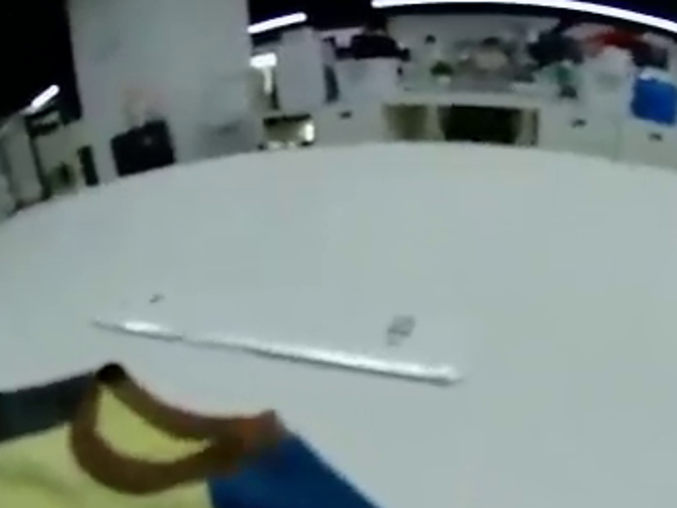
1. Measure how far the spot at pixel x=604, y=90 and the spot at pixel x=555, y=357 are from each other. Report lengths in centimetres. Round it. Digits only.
211
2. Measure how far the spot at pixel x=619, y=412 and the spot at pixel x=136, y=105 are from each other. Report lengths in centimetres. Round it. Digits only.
299
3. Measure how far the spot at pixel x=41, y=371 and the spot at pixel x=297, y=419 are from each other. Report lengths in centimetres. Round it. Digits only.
23
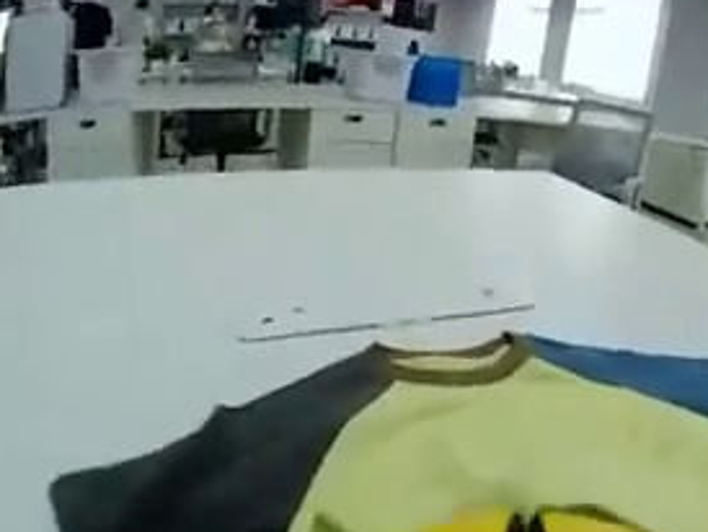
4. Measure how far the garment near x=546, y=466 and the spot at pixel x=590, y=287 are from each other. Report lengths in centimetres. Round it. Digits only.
34
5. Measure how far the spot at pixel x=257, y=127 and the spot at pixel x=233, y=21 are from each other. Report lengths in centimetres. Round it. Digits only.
293
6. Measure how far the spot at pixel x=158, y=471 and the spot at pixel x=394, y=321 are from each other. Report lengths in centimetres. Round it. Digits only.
27
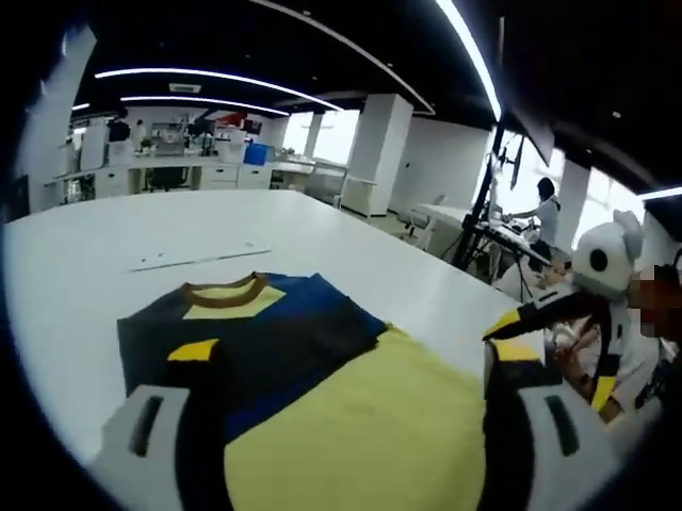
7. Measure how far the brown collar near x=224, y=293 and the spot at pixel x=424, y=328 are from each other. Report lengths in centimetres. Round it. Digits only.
31
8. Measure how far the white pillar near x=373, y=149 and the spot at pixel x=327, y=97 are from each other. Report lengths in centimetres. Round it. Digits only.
241
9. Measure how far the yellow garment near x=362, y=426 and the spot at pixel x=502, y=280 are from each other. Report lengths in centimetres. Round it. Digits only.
145
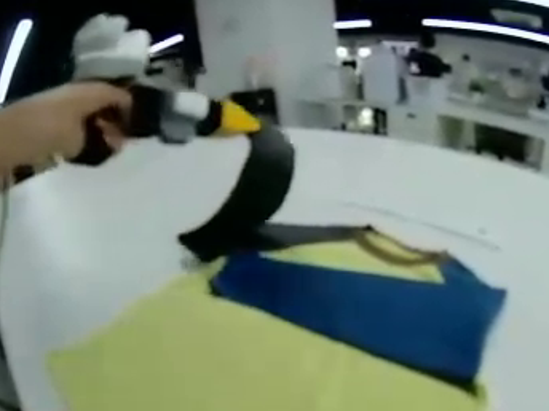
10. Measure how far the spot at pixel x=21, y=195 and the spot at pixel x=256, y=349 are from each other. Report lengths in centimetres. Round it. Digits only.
128
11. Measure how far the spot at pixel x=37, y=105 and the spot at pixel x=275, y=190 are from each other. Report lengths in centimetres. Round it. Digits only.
24
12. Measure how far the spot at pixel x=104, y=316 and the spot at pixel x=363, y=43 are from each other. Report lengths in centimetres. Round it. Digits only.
669
